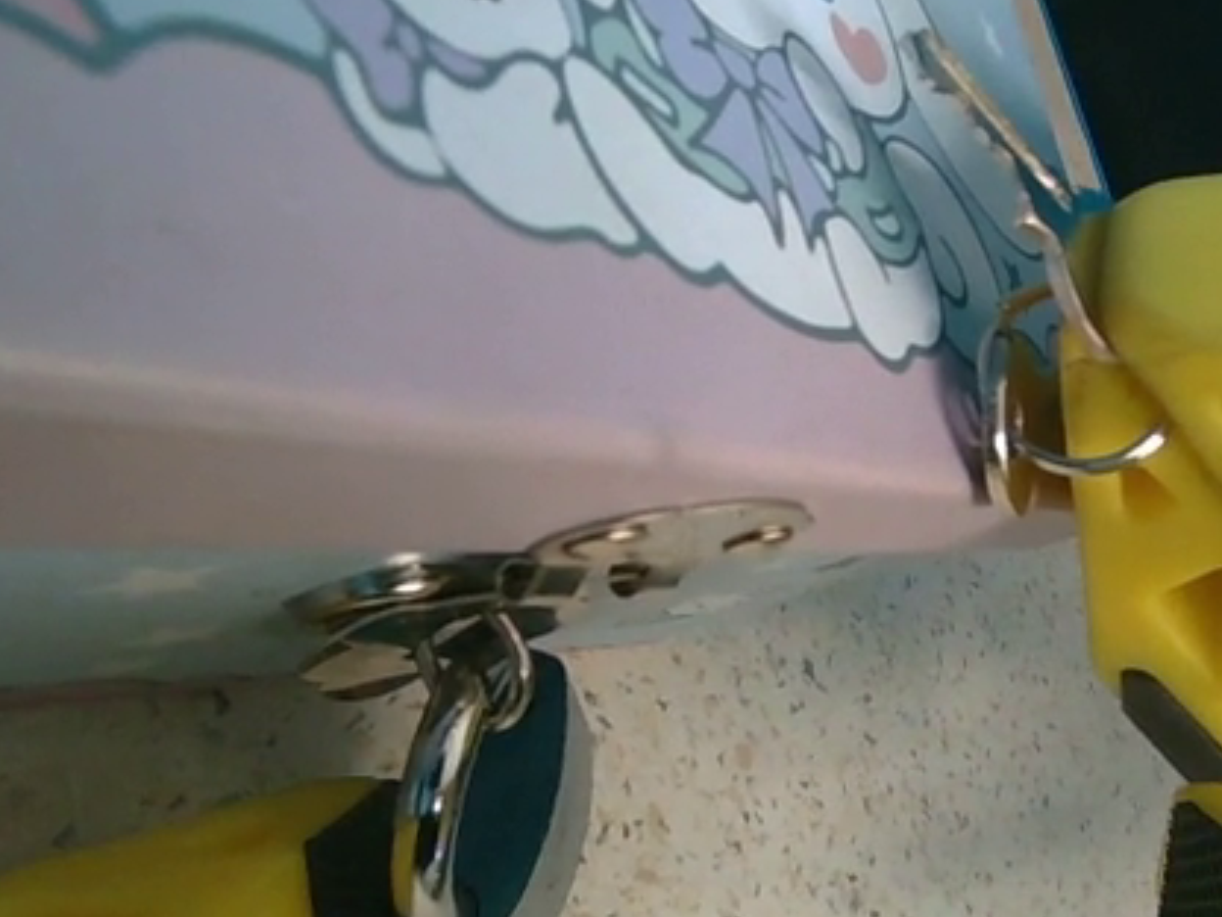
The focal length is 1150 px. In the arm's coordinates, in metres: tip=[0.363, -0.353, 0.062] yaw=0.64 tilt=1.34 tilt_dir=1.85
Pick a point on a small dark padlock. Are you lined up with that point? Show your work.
Small dark padlock: pixel (494, 803)
Going straight down, the gripper lands at: (779, 841)
Offset right in the picture ~ -0.013 m
Offset up in the picture ~ 0.002 m
Picture right, in the arm's axes = (cos(yaw), sin(yaw)) = (cos(0.64), sin(0.64)) = (0.802, 0.597)
Picture up, in the arm's axes = (-sin(yaw), cos(yaw)) = (-0.597, 0.802)
Move = offset right * picture right + offset up * picture up = -0.013 * (0.802, 0.597) + 0.002 * (-0.597, 0.802) = (-0.012, -0.006) m
Target = tip + move = (0.363, -0.353) + (-0.012, -0.006) = (0.351, -0.359) m
Distance to move = sqrt((-0.012)**2 + (-0.006)**2) = 0.013 m
Lined up (within 0.02 m)? 0.013 < 0.02, so yes
